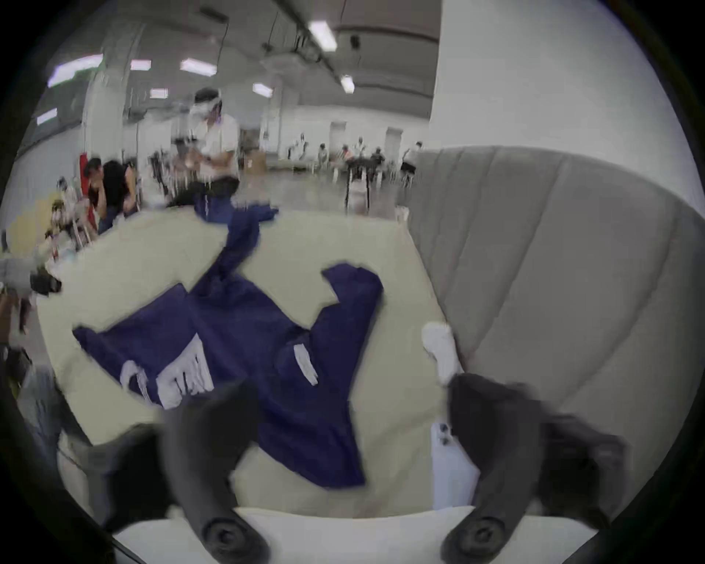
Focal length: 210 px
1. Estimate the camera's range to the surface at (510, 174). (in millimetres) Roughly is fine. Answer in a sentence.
The range from the camera to the surface at (510, 174) is 225 millimeters.
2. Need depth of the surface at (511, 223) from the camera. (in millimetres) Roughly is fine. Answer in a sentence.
Along the camera's viewing axis, the surface at (511, 223) is 235 millimeters out.
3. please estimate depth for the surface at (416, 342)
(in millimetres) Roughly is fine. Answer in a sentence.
The surface at (416, 342) has a depth from the camera of 393 millimeters.
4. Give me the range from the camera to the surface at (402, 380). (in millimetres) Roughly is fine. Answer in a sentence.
Along the camera's viewing axis, the surface at (402, 380) is 321 millimeters out.
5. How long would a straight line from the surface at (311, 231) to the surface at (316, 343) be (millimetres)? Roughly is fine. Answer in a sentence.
The distance separating the surface at (311, 231) and the surface at (316, 343) is roughly 553 millimeters.
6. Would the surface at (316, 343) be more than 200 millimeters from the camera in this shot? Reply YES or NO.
YES.
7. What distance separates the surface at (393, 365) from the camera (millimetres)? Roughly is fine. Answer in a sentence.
The surface at (393, 365) appears at a camera distance of 348 millimeters.
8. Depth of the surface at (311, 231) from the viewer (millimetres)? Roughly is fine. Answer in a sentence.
The distance between the camera and the surface at (311, 231) comes out to 801 millimeters.
